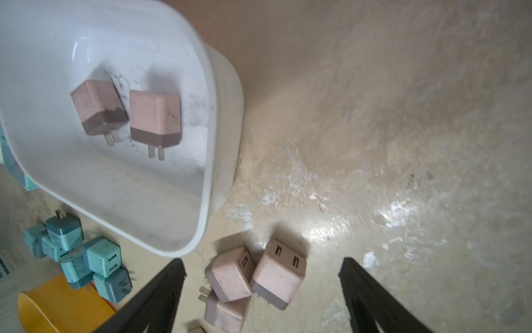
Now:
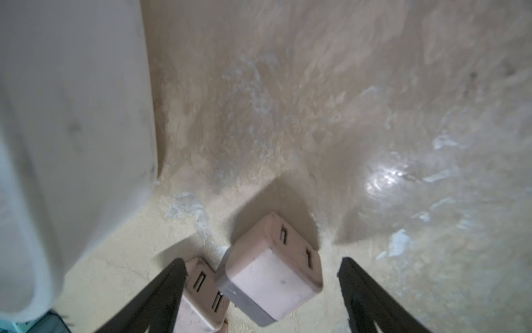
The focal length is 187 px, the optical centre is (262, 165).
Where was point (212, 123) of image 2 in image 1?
[267, 169]
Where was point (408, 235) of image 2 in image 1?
[375, 256]
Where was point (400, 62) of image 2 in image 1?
[374, 161]
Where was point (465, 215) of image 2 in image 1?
[409, 250]
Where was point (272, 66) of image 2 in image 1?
[306, 148]
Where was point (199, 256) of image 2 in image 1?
[244, 246]
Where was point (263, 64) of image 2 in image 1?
[302, 146]
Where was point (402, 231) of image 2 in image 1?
[372, 253]
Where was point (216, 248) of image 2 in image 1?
[254, 242]
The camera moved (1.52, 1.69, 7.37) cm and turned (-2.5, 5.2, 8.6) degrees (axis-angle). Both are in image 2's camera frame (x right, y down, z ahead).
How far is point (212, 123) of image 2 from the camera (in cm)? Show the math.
Same point in image 1: (267, 169)
Lens distortion: small
With the camera's turn undone = (267, 169) rotated by (2.5, -5.2, -8.6) degrees = (250, 161)
Parallax in x = 250 - 212 = 38 px
Pixels from centre = 250 - 262 = -12 px
Depth = (focal length * move right - pixels from centre * move ahead) / parallax = (187 * 1.52 - (-12) * 7.37) / 38 = (284.24 - (-88.44)) / 38 = 372.68 / 38 = 9.8 cm
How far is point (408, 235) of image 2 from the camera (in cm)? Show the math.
Same point in image 1: (375, 256)
Lens distortion: small, but non-square pixels can throw off triangulation
Estimated depth ≈ 9.6 cm
